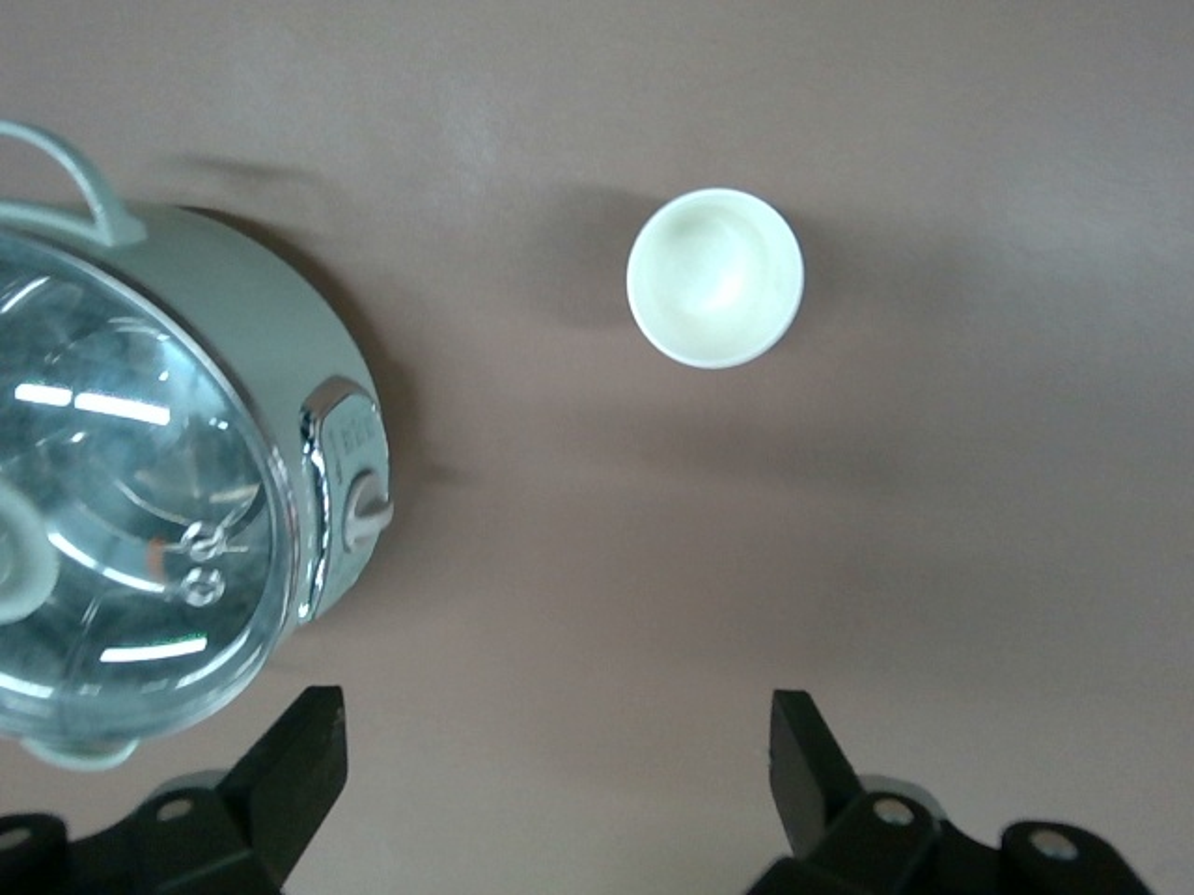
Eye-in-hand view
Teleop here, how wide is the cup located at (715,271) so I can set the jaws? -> 77 mm
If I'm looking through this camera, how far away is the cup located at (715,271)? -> 333 mm
